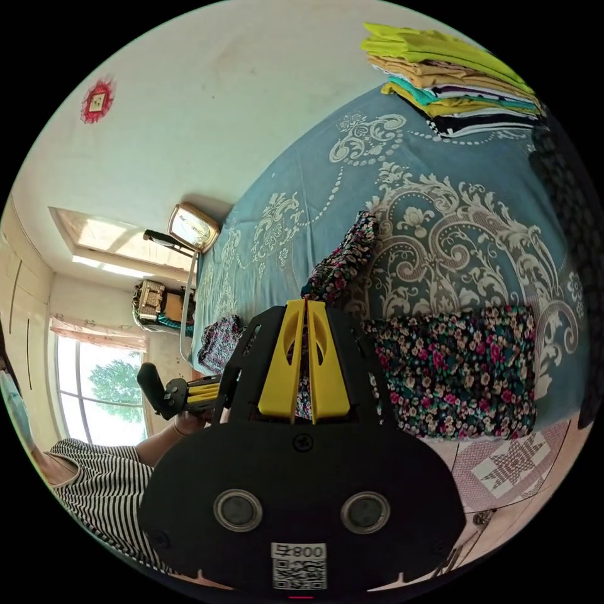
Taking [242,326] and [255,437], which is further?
[242,326]

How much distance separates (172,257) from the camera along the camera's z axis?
159.8 cm

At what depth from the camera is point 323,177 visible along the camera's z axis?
1.317 ft

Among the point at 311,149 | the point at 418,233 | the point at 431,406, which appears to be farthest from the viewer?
the point at 311,149

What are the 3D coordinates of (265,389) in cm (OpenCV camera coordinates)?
(-1.5, 3.2, 6.5)

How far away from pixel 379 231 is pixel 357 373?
0.905 ft

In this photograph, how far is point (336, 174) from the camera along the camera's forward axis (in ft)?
1.202

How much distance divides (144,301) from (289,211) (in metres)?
2.526

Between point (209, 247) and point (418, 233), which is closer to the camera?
point (418, 233)

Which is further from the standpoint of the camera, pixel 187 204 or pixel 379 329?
pixel 187 204

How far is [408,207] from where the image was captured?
236 mm

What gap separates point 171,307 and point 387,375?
283.6cm

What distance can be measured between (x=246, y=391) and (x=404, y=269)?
0.852 feet

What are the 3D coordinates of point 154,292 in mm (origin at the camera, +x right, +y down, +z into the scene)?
(-2098, -222, 1955)

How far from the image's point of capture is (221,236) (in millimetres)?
963

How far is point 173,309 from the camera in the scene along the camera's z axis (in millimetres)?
2183

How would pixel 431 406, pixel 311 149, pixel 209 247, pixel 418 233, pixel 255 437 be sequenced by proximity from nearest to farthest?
pixel 255 437 → pixel 431 406 → pixel 418 233 → pixel 311 149 → pixel 209 247

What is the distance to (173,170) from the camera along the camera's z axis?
619 mm

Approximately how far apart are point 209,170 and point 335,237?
0.848 m

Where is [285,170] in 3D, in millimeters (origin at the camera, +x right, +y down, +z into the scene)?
(-72, -529, 559)

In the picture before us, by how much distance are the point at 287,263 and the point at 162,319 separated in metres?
2.606

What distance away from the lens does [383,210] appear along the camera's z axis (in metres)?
0.269

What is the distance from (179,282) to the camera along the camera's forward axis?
1.918 metres
